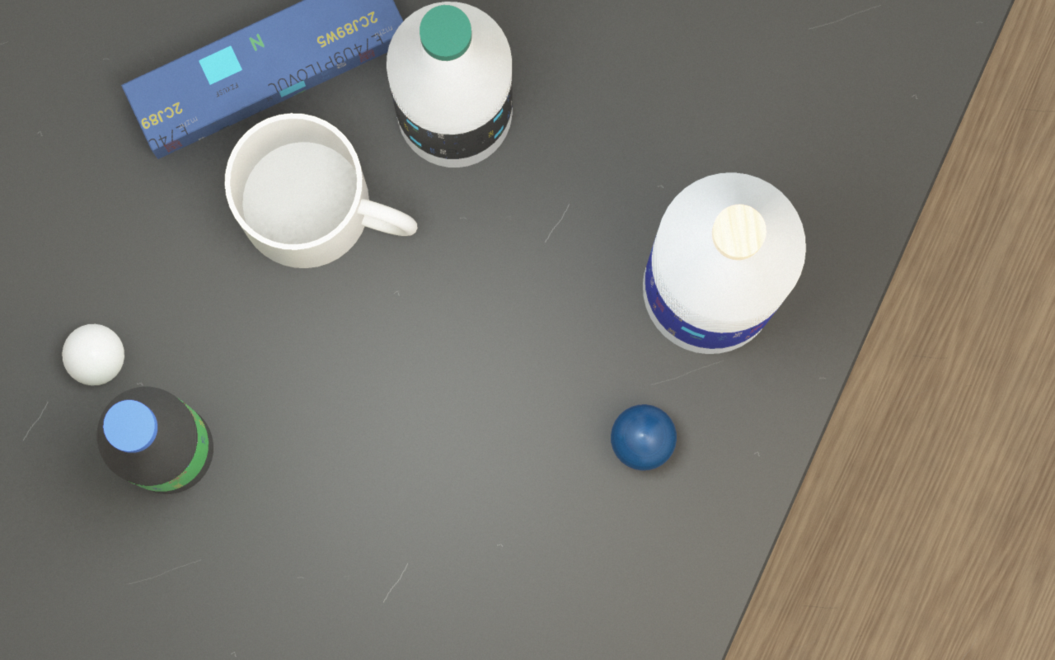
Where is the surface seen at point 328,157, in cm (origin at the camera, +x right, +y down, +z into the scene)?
(-13.1, -11.3, 232.9)

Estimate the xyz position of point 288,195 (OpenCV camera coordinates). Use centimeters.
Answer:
(-15.7, -8.8, 232.6)

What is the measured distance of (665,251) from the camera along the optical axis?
2085mm

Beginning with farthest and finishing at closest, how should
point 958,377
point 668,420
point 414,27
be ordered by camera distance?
point 958,377 > point 668,420 > point 414,27

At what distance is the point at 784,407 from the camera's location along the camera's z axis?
7.608ft

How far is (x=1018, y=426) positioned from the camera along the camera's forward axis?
3.226 m

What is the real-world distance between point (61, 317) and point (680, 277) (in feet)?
1.523

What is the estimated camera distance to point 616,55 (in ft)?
7.676

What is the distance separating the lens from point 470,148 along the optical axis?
2.254 m

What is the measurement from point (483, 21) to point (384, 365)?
28.6cm

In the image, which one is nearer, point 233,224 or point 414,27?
point 414,27

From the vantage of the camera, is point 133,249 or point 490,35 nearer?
point 490,35

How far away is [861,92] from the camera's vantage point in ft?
7.670

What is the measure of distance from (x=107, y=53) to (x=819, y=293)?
0.494m

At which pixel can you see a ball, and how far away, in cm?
(93,355), 228.1 cm

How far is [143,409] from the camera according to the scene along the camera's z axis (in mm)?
2086

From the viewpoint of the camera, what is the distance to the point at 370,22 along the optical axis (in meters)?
2.300

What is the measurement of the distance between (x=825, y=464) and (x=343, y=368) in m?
0.988
